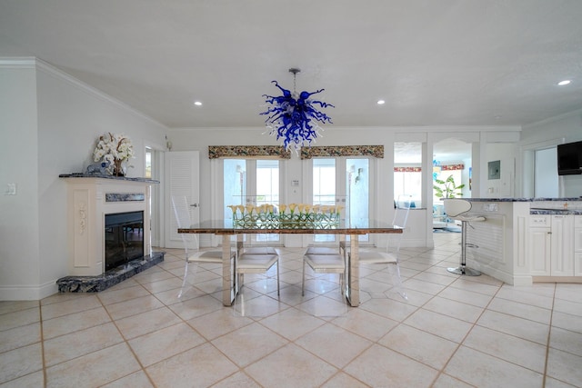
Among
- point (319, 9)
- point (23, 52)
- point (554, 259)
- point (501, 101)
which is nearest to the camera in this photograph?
point (319, 9)

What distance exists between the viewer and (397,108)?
3.91m

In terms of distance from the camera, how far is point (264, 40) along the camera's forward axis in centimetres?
212

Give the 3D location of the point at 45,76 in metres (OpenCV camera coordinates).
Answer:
(-2.48, -1.19, 2.56)

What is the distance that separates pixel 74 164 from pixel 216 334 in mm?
2574

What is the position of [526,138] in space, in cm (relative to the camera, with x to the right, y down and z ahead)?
(453, -107, 487)

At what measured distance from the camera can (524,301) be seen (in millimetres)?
2480

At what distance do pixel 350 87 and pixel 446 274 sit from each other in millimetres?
2711

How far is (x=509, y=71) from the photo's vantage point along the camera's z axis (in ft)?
8.84

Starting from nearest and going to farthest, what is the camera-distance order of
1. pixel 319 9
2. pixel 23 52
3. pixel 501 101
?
1. pixel 319 9
2. pixel 23 52
3. pixel 501 101

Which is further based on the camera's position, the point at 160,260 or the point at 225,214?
the point at 225,214

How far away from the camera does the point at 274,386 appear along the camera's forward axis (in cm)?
138

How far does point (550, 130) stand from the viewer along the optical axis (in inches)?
174

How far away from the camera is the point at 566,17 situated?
1.85 meters

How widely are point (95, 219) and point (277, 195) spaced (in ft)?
9.93

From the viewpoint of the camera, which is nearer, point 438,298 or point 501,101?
point 438,298

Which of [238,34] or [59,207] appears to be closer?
[238,34]

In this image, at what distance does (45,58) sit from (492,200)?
5.11m

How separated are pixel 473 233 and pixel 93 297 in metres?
4.79

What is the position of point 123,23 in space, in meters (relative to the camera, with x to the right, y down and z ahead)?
(-1.27, -1.29, 1.91)

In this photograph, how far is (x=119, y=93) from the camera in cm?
326

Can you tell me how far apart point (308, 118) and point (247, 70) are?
0.88 meters

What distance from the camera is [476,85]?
307 cm
